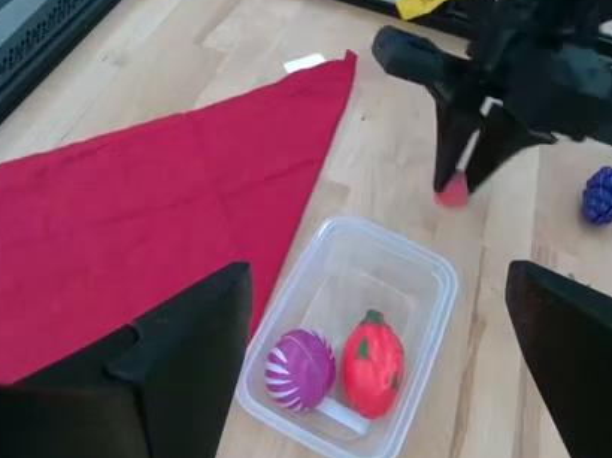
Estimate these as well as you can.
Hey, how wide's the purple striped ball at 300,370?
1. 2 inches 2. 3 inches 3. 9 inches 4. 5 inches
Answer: 1
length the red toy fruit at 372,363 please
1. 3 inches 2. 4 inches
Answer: 1
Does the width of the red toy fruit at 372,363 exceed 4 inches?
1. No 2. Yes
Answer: 1
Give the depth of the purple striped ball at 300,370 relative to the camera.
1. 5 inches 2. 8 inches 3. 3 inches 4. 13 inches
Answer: 4
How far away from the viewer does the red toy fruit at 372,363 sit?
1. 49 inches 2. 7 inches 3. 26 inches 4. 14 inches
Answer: 4
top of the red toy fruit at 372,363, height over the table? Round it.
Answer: 2 inches
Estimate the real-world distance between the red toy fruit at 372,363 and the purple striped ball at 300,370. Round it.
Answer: 2 inches
